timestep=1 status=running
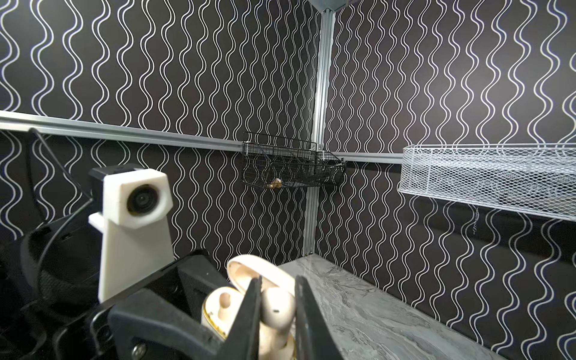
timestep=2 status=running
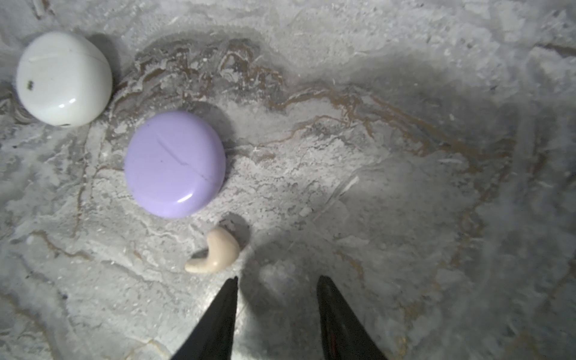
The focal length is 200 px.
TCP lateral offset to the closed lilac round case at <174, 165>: 46 mm left
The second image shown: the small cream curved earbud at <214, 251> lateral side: Left
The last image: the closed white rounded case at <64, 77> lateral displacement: 110 mm left
